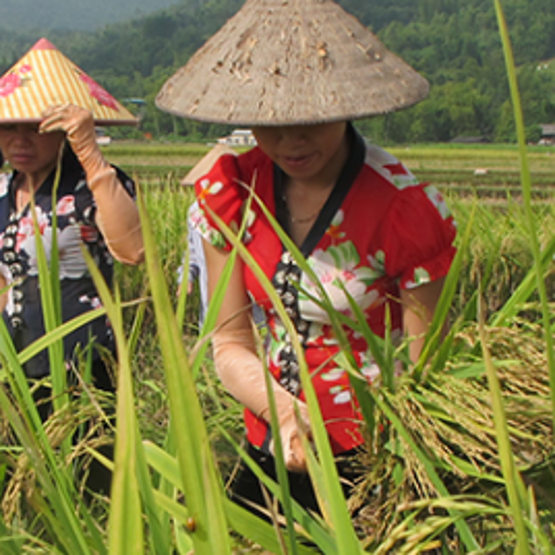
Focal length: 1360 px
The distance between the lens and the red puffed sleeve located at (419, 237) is 7.3 feet.
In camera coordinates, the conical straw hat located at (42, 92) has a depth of 9.8 feet.
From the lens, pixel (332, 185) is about 7.5 feet away.
